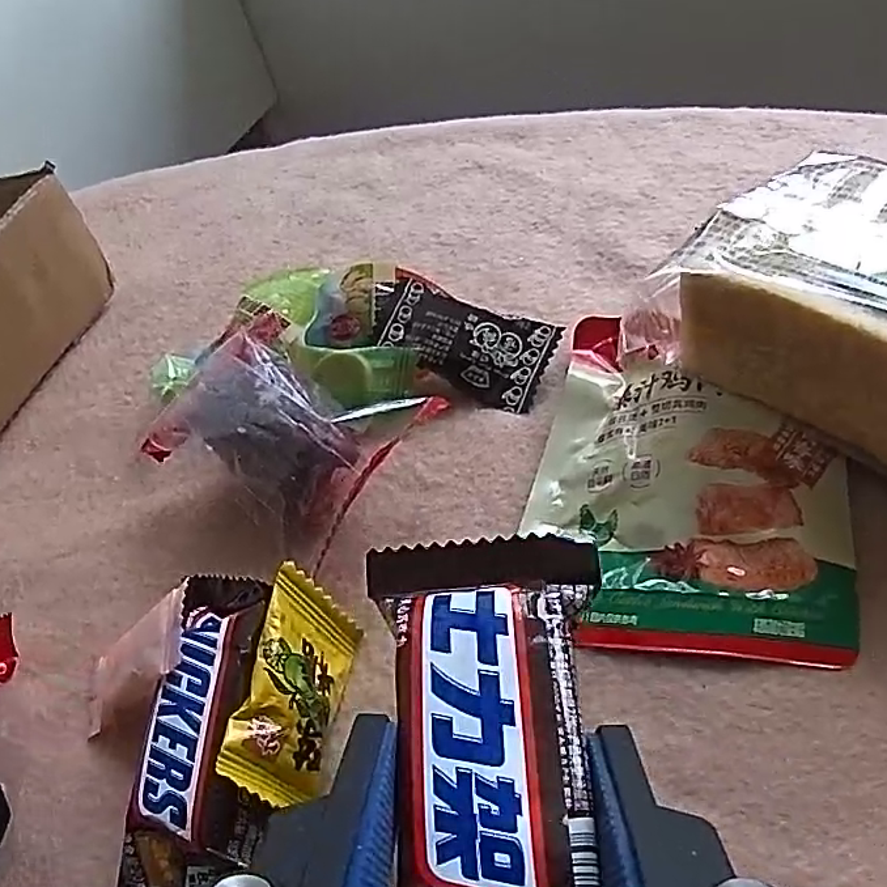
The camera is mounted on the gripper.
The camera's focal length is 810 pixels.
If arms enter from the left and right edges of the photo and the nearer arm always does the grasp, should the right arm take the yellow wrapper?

no

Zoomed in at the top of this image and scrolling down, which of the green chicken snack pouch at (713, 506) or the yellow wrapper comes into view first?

the green chicken snack pouch

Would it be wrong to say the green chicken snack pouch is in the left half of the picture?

yes

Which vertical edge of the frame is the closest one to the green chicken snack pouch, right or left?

right

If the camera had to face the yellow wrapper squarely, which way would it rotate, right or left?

left

